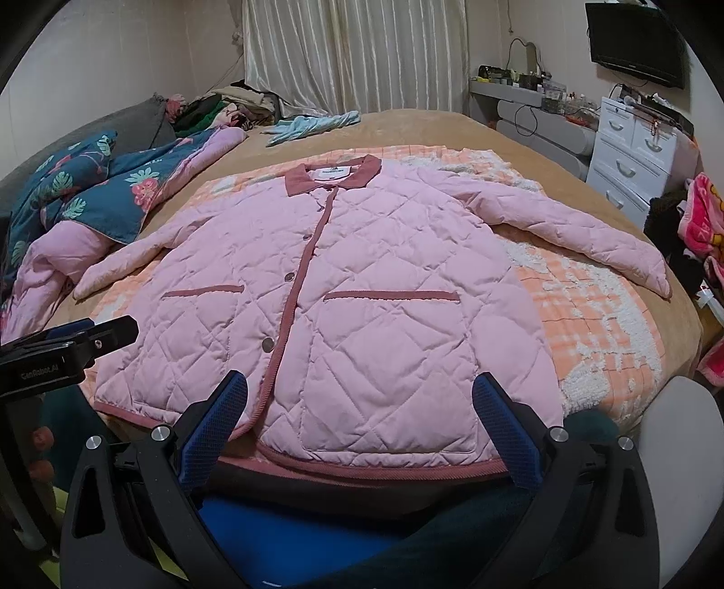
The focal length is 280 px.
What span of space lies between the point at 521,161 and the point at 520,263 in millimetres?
549

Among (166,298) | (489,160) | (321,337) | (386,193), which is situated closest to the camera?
(321,337)

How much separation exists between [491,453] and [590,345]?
0.19 m

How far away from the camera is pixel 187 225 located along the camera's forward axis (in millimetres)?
487

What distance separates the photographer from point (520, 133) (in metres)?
1.50

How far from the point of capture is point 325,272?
33.1 centimetres

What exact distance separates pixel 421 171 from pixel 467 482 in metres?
0.57

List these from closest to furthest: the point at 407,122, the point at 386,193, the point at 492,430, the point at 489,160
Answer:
the point at 492,430 < the point at 386,193 < the point at 489,160 < the point at 407,122

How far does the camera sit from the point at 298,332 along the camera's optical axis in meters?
0.27

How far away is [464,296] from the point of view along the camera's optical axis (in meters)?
0.28

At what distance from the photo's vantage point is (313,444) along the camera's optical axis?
8.15 inches

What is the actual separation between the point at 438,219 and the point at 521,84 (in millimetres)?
2485

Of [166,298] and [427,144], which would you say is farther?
[427,144]

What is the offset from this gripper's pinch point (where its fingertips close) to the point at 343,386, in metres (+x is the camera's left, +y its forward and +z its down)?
(0.015, 0.094, 0.038)

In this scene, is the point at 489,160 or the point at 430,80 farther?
the point at 430,80

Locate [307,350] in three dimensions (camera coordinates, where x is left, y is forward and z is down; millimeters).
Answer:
(50, 255, 50)

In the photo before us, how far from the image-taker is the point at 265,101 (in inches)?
76.57

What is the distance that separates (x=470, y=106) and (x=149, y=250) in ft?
10.20

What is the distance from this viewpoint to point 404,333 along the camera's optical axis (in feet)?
0.82

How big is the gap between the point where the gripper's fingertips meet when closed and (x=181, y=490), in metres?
0.10

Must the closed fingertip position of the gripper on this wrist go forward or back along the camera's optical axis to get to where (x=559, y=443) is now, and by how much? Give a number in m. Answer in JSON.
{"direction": "back", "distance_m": 0.074}

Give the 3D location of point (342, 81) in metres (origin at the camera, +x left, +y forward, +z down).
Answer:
(0.171, 2.139, -2.136)

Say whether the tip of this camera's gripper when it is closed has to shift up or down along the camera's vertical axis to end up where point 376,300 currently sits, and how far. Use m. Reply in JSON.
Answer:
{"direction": "up", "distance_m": 0.033}

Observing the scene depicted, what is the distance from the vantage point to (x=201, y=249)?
421mm

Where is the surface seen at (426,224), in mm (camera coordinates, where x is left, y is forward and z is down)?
(-100, 401, -110)

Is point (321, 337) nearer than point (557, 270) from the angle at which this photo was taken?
Yes

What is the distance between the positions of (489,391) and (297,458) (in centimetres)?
18.6
